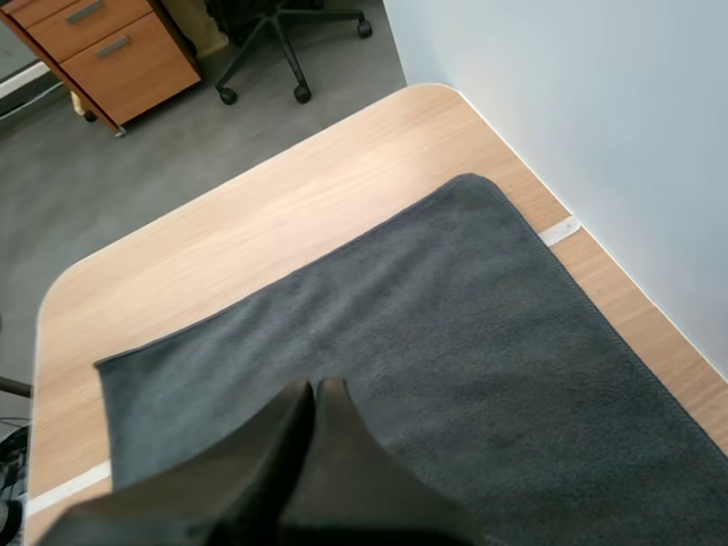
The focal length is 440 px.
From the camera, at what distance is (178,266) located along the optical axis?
398 millimetres

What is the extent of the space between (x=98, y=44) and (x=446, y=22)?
70.55 inches

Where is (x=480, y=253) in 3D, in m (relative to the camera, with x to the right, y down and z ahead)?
(0.078, -0.017, 0.310)

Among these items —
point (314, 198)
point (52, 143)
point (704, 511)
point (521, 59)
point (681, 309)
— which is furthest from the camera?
point (52, 143)

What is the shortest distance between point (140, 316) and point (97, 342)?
0.04 m

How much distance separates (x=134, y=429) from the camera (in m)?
0.32

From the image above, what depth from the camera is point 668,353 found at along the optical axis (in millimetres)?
250

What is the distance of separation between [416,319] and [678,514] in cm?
17.1

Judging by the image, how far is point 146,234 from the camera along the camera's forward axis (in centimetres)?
43.3

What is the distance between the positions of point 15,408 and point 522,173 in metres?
1.57

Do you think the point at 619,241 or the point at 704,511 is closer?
the point at 704,511

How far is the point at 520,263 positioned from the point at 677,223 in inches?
4.04

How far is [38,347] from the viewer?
401 mm

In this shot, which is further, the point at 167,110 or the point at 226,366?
the point at 167,110

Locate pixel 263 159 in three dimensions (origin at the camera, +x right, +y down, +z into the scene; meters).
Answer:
(-0.380, -0.421, 1.579)

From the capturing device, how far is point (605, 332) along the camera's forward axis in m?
0.26

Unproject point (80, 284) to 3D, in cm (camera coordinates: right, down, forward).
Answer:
(-28.2, 0.8, 42.6)

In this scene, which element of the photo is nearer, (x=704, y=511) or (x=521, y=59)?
(x=704, y=511)

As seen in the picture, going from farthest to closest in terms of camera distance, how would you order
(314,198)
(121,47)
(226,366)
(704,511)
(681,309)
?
(121,47) → (314,198) → (226,366) → (681,309) → (704,511)

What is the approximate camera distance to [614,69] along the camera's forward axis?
0.19m

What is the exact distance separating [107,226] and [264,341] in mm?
1629

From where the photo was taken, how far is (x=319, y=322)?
1.058 ft

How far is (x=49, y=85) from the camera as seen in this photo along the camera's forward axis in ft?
7.32
